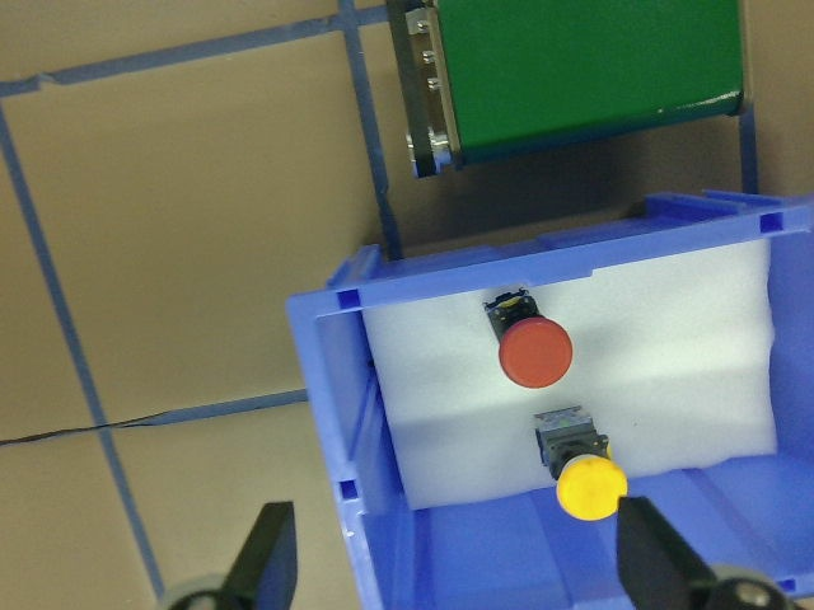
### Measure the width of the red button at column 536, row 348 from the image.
Best guess: 38 millimetres.

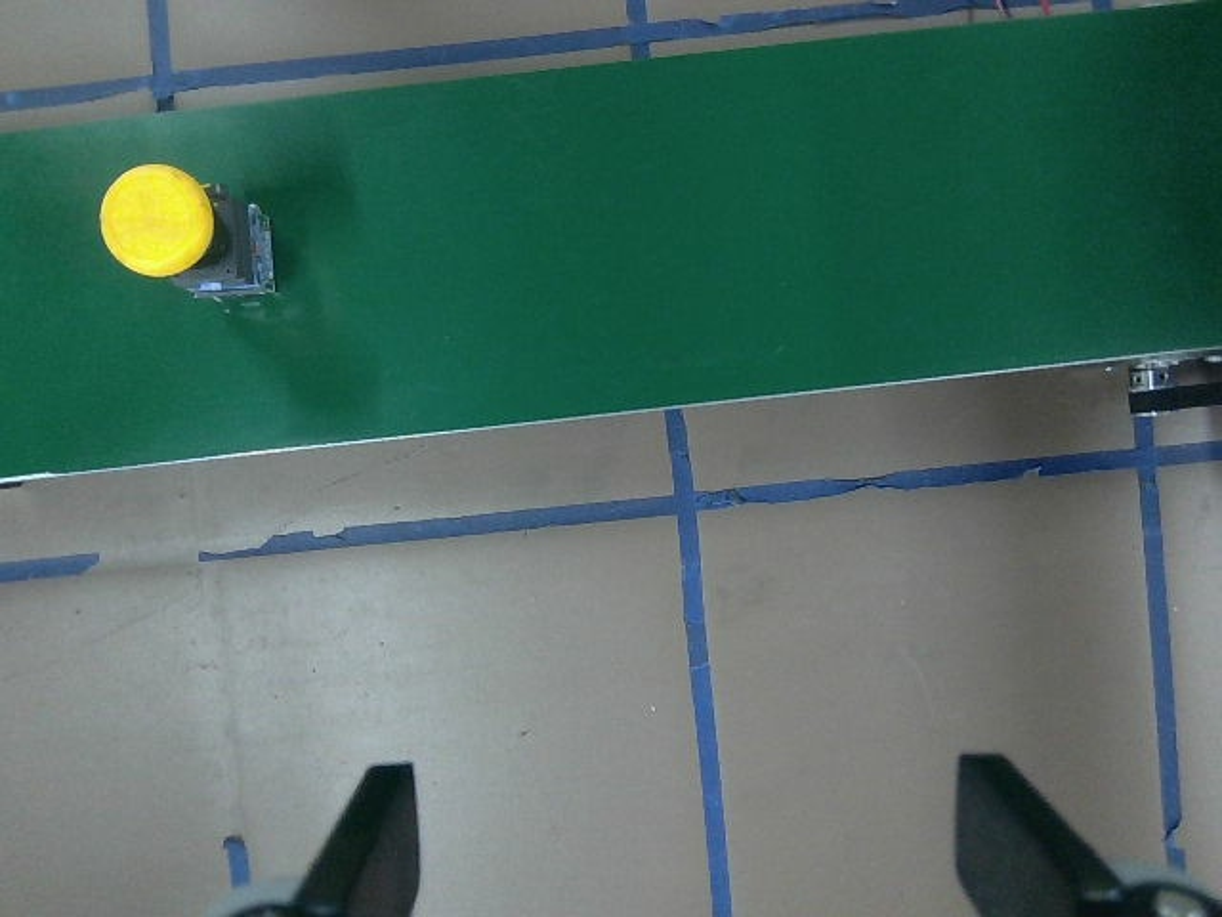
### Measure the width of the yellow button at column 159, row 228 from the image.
Best guess: 39 millimetres.

